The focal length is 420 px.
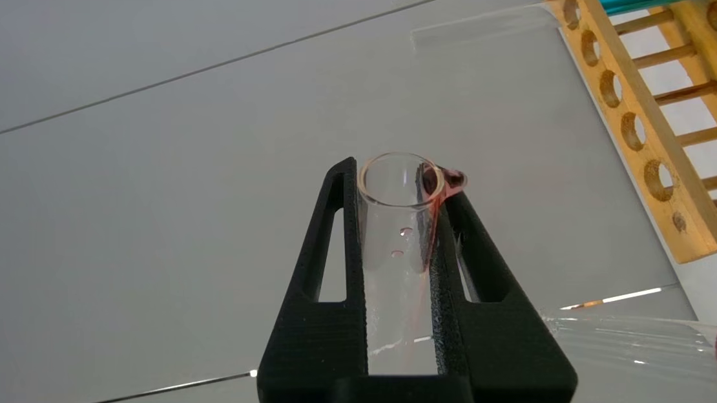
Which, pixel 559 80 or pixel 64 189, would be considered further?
pixel 64 189

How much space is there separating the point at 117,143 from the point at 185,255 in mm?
200

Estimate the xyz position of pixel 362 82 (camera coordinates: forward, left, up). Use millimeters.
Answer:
(511, -5, 147)

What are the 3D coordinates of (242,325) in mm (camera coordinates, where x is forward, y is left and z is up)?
(458, 127, -136)

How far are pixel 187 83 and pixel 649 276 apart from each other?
0.584 m

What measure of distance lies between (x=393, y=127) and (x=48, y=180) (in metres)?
0.481

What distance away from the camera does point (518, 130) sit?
0.453m

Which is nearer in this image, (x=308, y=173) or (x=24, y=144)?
(x=308, y=173)

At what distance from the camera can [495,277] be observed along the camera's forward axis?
0.293ft

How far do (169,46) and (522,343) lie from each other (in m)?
0.649

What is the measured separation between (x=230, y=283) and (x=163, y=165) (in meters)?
0.188

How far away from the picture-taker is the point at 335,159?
1.608 feet

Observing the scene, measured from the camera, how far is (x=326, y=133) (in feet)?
1.647

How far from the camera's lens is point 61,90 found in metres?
0.607

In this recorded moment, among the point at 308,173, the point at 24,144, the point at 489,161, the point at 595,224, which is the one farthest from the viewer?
the point at 24,144

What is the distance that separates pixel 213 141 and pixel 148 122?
0.356ft

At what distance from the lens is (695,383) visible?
358mm

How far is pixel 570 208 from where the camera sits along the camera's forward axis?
0.419m

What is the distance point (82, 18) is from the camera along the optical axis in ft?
2.104

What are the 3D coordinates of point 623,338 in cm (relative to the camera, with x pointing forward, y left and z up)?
(37.8, -23.8, -12.3)

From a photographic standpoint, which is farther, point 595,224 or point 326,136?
point 326,136

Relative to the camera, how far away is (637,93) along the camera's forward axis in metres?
0.217

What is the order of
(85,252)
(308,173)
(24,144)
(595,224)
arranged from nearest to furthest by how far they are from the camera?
(595,224) < (308,173) < (85,252) < (24,144)
